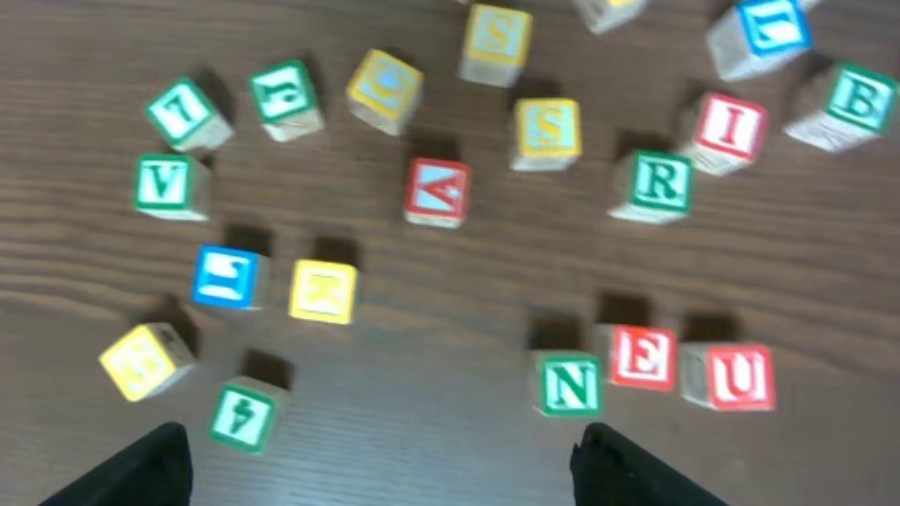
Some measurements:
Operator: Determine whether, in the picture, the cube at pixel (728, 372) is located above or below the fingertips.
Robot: above
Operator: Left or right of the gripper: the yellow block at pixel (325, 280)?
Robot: left
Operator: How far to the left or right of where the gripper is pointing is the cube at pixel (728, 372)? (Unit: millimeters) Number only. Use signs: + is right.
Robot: +174
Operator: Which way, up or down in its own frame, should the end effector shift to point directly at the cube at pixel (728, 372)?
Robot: down
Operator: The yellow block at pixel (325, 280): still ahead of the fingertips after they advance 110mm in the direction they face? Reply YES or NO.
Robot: YES
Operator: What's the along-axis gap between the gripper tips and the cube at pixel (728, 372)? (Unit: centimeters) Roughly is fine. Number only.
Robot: 14
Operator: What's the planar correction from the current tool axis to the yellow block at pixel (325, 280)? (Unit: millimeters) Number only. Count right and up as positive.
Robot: (-27, -57)
